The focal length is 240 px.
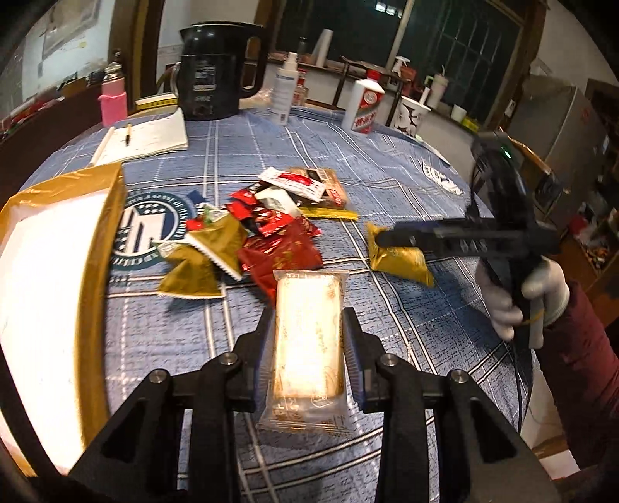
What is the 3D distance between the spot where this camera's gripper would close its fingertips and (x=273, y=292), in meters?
0.042

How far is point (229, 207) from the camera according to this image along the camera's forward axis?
224 mm

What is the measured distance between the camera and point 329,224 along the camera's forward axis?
0.265 m

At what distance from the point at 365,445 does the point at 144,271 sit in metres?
0.219

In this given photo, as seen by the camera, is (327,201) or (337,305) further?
(327,201)

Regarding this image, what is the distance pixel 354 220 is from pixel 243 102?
470mm

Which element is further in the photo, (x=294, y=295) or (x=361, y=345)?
(x=294, y=295)

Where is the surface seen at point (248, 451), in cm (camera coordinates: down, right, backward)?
(12.0, -3.6, -10.5)

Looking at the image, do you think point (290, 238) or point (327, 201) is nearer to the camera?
point (290, 238)

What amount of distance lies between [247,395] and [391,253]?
0.624 feet

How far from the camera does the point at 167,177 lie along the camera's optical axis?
0.856 ft

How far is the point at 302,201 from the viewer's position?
25.5 cm

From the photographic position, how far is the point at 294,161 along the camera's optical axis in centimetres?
35.3

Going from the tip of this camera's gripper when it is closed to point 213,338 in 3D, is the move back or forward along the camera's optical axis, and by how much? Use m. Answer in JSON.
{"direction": "forward", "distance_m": 0.020}

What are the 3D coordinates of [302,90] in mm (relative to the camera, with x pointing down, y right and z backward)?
(-394, -11, -473)

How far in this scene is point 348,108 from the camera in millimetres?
504

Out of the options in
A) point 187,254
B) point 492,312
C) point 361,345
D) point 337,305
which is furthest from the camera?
point 492,312

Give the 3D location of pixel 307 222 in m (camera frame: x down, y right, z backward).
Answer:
(-0.033, 0.000, -0.239)

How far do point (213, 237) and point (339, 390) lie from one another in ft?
0.436

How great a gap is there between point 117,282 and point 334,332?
179mm

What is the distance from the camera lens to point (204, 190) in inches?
10.15

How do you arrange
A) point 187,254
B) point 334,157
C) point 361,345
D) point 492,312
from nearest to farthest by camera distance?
1. point 361,345
2. point 187,254
3. point 492,312
4. point 334,157

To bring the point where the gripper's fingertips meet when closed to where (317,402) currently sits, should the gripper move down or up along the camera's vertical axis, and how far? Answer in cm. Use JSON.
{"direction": "down", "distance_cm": 3.4}

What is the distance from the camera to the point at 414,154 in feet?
1.782

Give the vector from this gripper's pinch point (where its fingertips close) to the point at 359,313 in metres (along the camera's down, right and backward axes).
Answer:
(0.015, 0.045, -0.065)

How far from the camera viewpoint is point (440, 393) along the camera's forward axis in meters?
0.063
